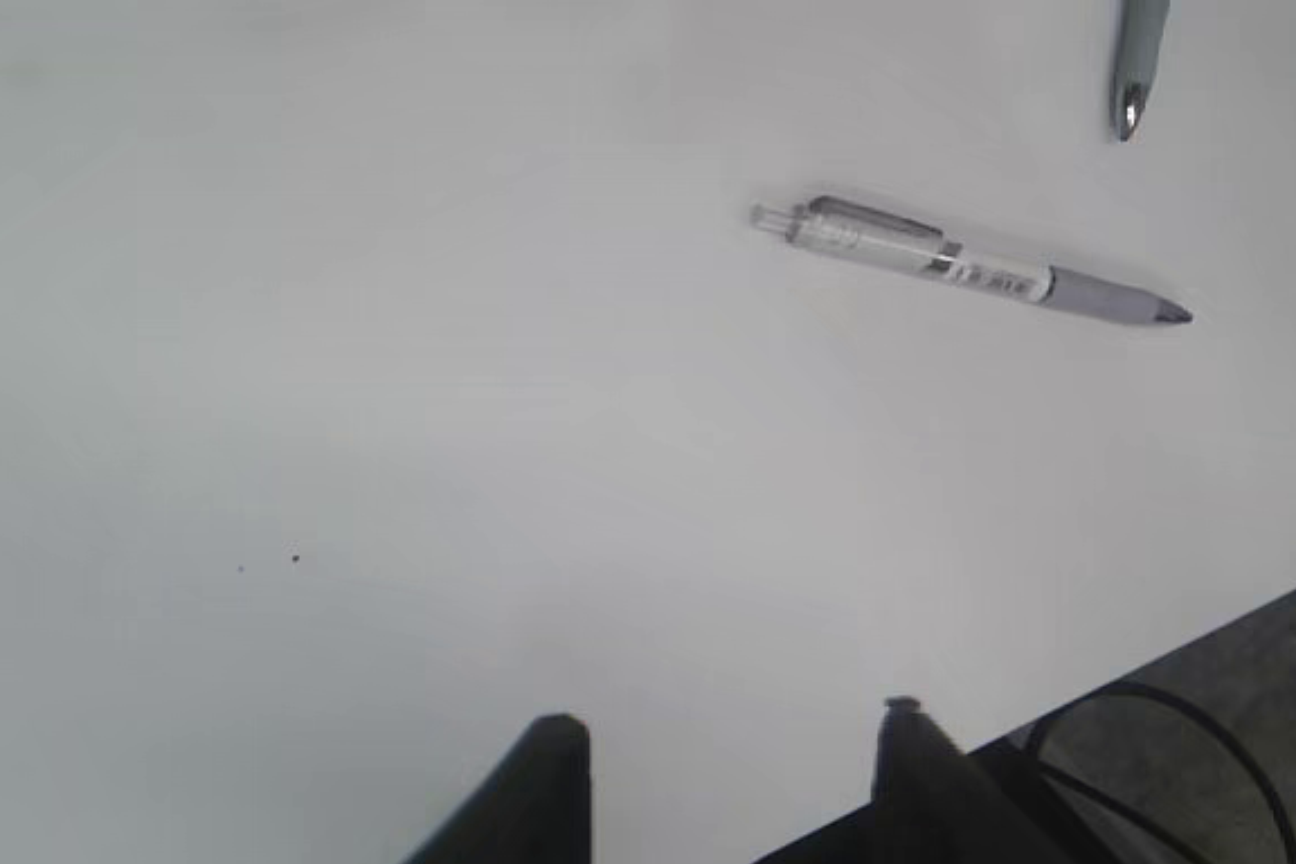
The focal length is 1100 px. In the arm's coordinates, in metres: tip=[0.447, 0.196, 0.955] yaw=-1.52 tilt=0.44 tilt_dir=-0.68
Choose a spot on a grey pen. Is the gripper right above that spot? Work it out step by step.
Grey pen: pixel (831, 226)
Where the gripper would land: (517, 587)
Error right in the image ≈ 0.087 m
Error up in the image ≈ 0.102 m
Image right, in the arm's axes = (cos(yaw), sin(yaw)) = (cos(-1.52), sin(-1.52)) = (0.051, -0.999)
Image up, in the arm's axes = (-sin(yaw), cos(yaw)) = (0.999, 0.051)
Move = error right × image right + error up × image up = 0.087 × (0.051, -0.999) + 0.102 × (0.999, 0.051) = (0.106, -0.082) m
New position = tip + move = (0.447, 0.196) + (0.106, -0.082) = (0.553, 0.114) m
Length of the move = √(0.106² + (-0.082)²) = 0.134 m
Lined up (within 0.02 m)? 0.134 ≥ 0.02, so no
